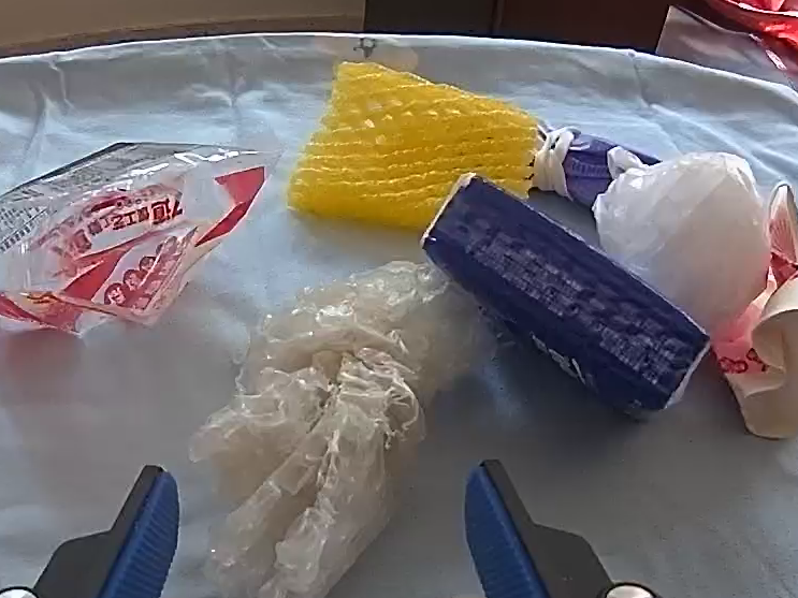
Question: Edge to edge, how wide is the small blue tissue packet at column 532, row 274?
A. 0.056 m
B. 0.114 m
C. 0.027 m
D. 0.232 m
Answer: C

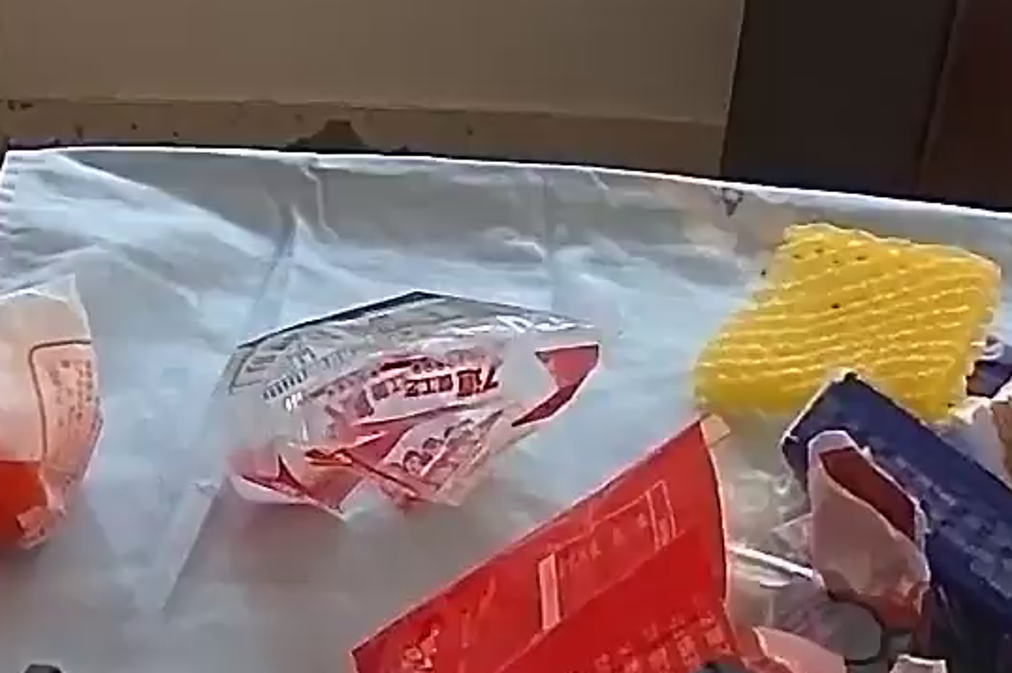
Question: Edge to edge, how wide is the red plastic wrapper at column 403, row 399?
A. 0.090 m
B. 0.050 m
Answer: B

